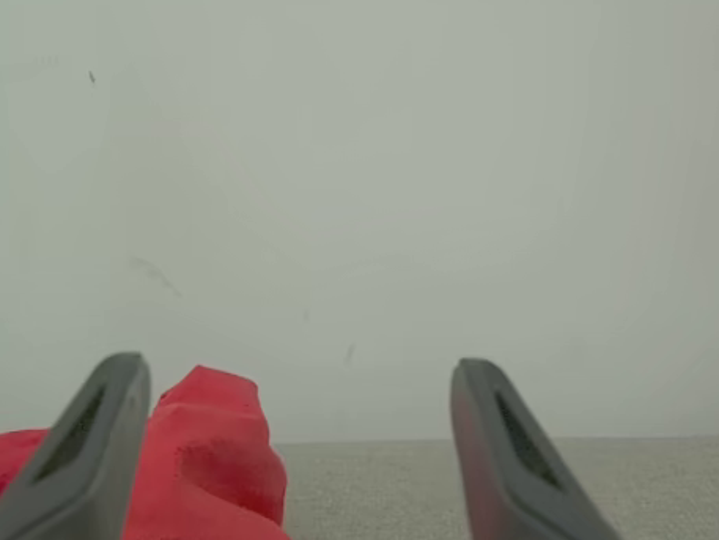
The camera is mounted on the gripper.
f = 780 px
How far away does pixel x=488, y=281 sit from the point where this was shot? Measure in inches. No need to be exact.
About 24 inches
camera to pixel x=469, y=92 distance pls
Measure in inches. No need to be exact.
About 22 inches
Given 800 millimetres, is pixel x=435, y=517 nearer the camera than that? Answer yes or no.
Yes
